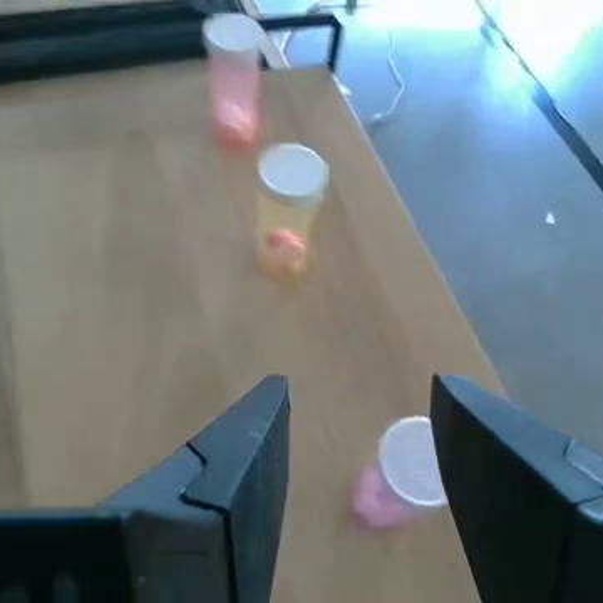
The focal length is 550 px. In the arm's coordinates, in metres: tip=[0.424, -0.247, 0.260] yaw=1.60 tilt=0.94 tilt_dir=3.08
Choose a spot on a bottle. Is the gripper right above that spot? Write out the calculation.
Bottle: at (293, 168)
Spot straight below the gripper: (307, 519)
Gap right in the image: about -0.014 m
Gap up in the image: about 0.115 m
Image right, in the arm's axes = (cos(yaw), sin(yaw)) = (cos(1.60), sin(1.60)) = (-0.029, 1.000)
Image up, in the arm's axes = (-sin(yaw), cos(yaw)) = (-1.000, -0.029)
Move = gap right * image right + gap up * image up = -0.014 * (-0.029, 1.000) + 0.115 * (-1.000, -0.029) = (-0.115, -0.017) m
Goal = tip + move = (0.424, -0.247) + (-0.115, -0.017) = (0.309, -0.264) m
Length of the move = sqrt((-0.115)^2 + (-0.017)^2) = 0.116 m
Lined up (within 0.02 m)? 0.116 >= 0.02, so no
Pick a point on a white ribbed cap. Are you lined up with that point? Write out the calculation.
White ribbed cap: at (233, 34)
Spot straight below the gripper: (307, 519)
Gap right in the image: about -0.044 m
Gap up in the image: about 0.195 m
Image right, in the arm's axes = (cos(yaw), sin(yaw)) = (cos(1.60), sin(1.60)) = (-0.029, 1.000)
Image up, in the arm's axes = (-sin(yaw), cos(yaw)) = (-1.000, -0.029)
Move = gap right * image right + gap up * image up = -0.044 * (-0.029, 1.000) + 0.195 * (-1.000, -0.029) = (-0.194, -0.050) m
Goal = tip + move = (0.424, -0.247) + (-0.194, -0.050) = (0.230, -0.297) m
Length of the move = sqrt((-0.194)^2 + (-0.050)^2) = 0.200 m
Lined up (within 0.02 m)? 0.200 >= 0.02, so no
